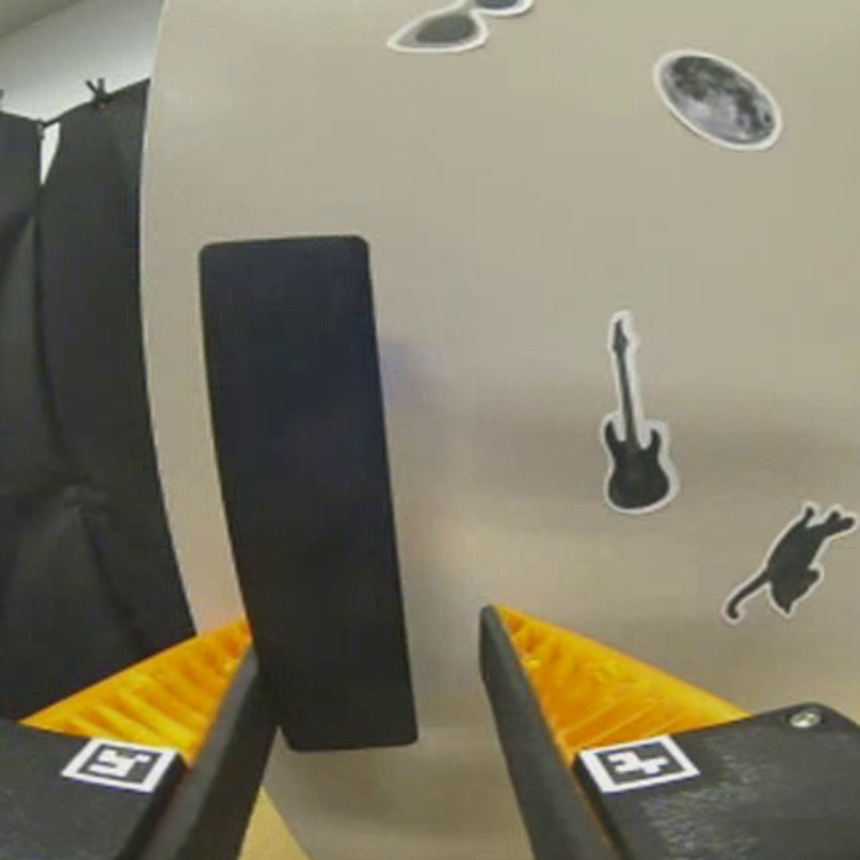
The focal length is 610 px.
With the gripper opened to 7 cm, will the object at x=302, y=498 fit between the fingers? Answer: Yes.
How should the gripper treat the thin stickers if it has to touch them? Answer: It should touch them gently and avoid scraping their edges, so they don't tear or peel.
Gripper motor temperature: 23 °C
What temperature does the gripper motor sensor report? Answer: The gripper motor sensor reports 23 °C.
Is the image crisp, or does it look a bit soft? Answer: It looks a bit soft, with fine detail slightly blurred.
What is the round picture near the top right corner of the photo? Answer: It is a sticker showing a grey moon with a white border.
